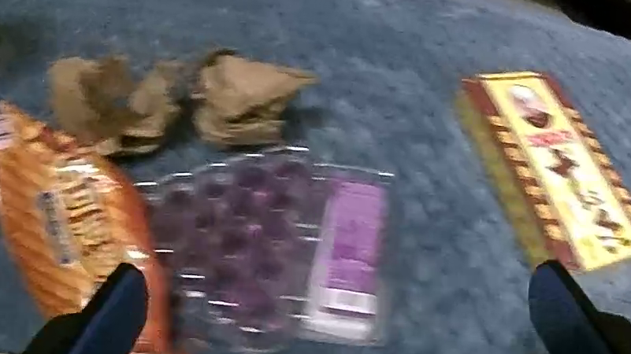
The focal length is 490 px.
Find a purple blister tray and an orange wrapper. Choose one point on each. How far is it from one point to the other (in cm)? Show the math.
Purple blister tray: at (272, 238), depth ≈ 18.8 cm
Orange wrapper: at (67, 207), depth ≈ 17.2 cm
Gap in the image plane ≈ 8.3 cm
Depth gap = 18.8 - 17.2 = 1.6 cm
Straight-line distance = √(gap in the image plane² + depth gap²) = √(8.3² + 1.6²) = 8.5 cm
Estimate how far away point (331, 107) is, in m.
0.253
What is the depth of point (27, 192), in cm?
16.5
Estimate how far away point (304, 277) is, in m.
0.178
